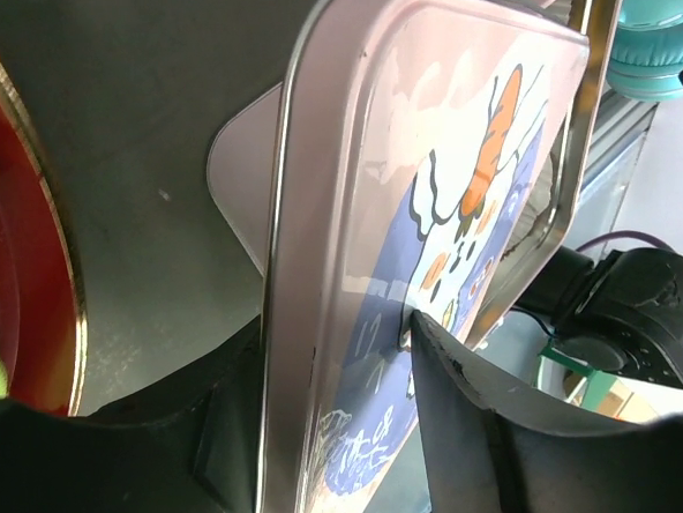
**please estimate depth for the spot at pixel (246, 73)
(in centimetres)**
The spot at pixel (246, 73) sits about 15.2 cm away.

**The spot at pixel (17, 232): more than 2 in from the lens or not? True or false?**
true

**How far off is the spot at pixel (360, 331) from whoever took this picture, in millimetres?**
112 mm.

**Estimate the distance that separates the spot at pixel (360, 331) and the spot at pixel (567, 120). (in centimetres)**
It's about 20.5 cm.

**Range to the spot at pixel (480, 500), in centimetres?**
Its depth is about 7.2 cm.

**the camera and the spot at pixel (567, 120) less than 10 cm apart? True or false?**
false

